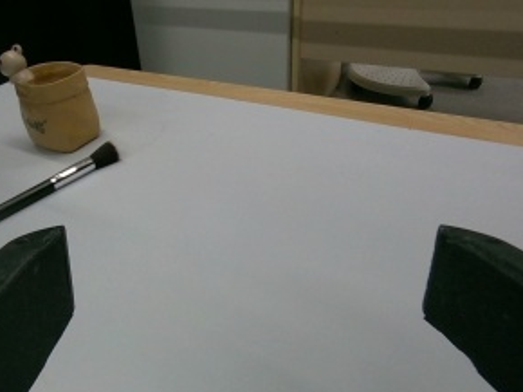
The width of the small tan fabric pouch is 76 mm.
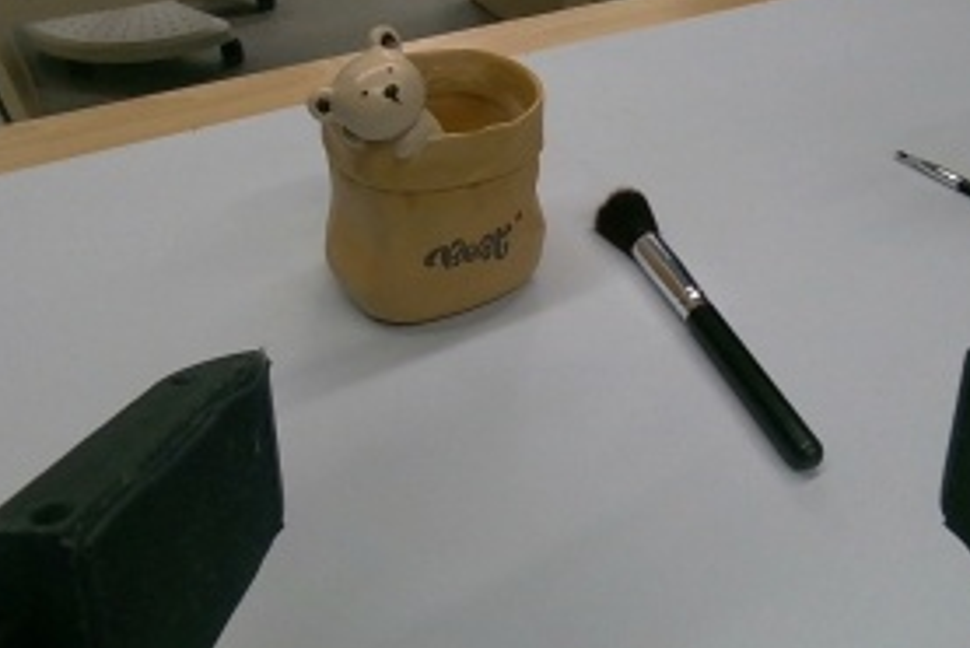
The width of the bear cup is 71 mm.
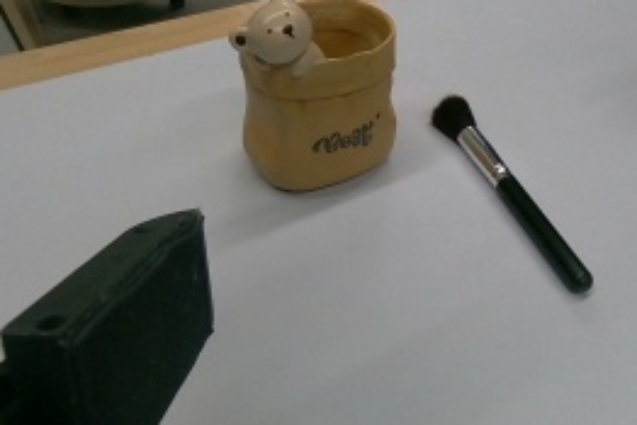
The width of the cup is 72 mm.
